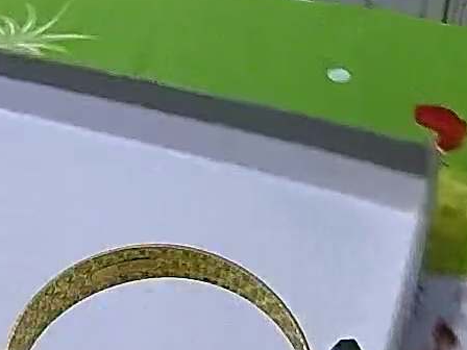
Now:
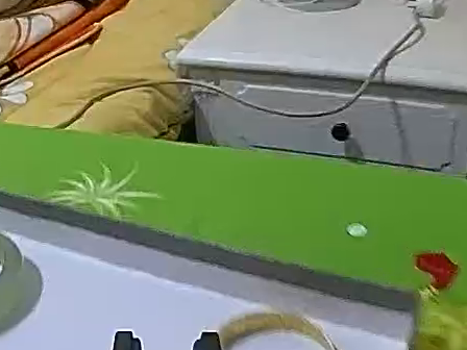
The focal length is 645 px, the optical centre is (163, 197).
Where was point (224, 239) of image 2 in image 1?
[173, 83]
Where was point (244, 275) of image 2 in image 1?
[198, 123]
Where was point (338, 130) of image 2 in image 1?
out of view
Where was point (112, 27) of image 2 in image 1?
out of view
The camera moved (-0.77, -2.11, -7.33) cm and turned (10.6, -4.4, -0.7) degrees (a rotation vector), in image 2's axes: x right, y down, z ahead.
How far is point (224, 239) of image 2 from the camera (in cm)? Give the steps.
Match in image 1: (173, 83)
Lens distortion: small
Without the rotation = (173, 83) rotated by (-10.6, 4.4, 0.7) degrees = (223, 204)
Parallax in y = 204 - 239 = -35 px
Pixels from centre = 204 - 197 = 7 px
Depth = (focal length * move down - pixels from centre * move ahead) / parallax = (645 * (-2.11) - 7 * (-7.33)) / (-35) = (-1360.95 - (-51.31)) / (-35) = -1309.64 / (-35) = 37.4 cm
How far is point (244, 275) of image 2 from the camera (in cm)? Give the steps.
Match in image 1: (198, 123)
Lens distortion: small
Without the rotation = (198, 123) rotated by (-10.6, 4.4, 0.7) degrees = (248, 243)
Parallax in y = 243 - 275 = -32 px
Pixels from centre = 243 - 197 = 46 px
Depth = (focal length * move down - pixels from centre * move ahead) / parallax = (645 * (-2.11) - 46 * (-7.33)) / (-32) = (-1360.95 - (-337.18)) / (-32) = -1023.77 / (-32) = 32.0 cm
